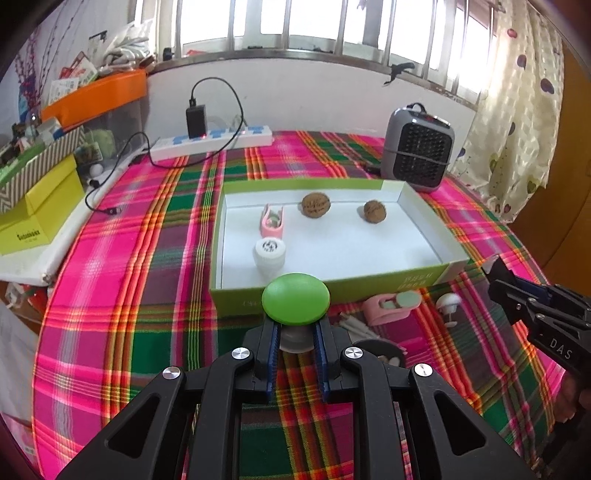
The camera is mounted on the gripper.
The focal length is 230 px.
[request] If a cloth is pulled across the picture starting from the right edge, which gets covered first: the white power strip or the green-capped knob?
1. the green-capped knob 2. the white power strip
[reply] 1. the green-capped knob
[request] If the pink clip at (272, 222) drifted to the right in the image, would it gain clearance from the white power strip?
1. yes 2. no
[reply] 1. yes
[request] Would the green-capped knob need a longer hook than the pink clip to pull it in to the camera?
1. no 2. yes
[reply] 1. no
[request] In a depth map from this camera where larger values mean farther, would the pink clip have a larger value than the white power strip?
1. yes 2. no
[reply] 2. no
